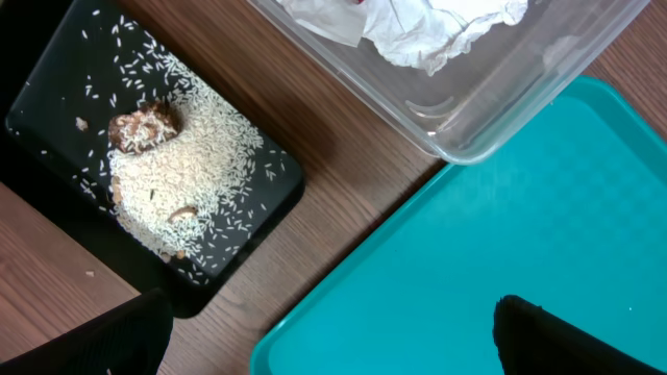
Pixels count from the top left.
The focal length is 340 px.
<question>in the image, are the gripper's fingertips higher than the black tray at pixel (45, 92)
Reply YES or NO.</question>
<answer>NO</answer>
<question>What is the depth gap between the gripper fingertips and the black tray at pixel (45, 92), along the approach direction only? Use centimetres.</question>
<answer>24.8 cm</answer>
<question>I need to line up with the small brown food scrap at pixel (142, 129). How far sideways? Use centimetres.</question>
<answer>left: 16.2 cm</answer>
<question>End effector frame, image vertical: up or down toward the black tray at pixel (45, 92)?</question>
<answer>up</answer>
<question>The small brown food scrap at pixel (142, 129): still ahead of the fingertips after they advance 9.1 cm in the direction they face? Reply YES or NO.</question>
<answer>YES</answer>
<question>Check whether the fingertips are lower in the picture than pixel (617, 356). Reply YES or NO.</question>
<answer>NO</answer>
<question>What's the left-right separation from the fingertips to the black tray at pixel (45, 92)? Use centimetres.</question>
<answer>left: 26.9 cm</answer>
